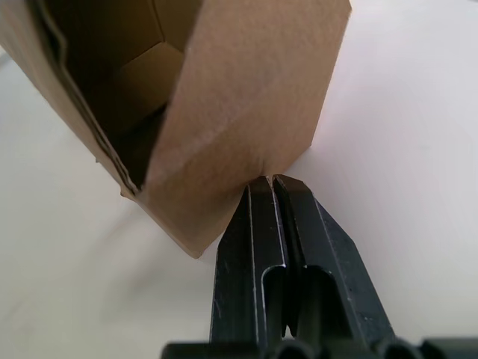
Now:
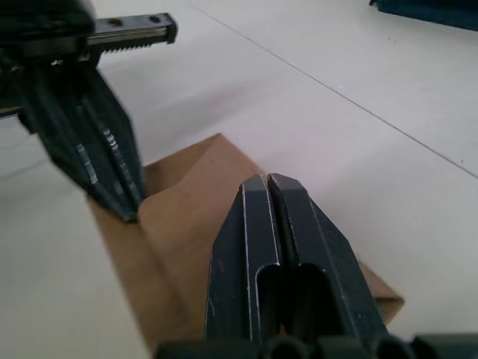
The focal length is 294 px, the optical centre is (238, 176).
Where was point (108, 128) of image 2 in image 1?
moved
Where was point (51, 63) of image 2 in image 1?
out of view
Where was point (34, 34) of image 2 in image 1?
out of view
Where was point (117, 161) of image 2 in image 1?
moved
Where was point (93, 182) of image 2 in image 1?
moved
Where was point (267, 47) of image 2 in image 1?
out of view
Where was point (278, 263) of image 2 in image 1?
on the gripper
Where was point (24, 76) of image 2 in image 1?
out of view
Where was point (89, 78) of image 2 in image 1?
moved
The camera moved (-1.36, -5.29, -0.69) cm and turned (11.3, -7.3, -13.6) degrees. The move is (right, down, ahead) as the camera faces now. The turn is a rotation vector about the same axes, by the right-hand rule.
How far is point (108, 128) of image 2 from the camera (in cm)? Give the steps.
In image 1: it moved, so can't triangulate
Estimated depth ≈ 11.4 cm
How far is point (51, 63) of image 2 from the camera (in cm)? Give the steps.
In image 1: out of view, so can't triangulate
Estimated depth ≈ 12.3 cm
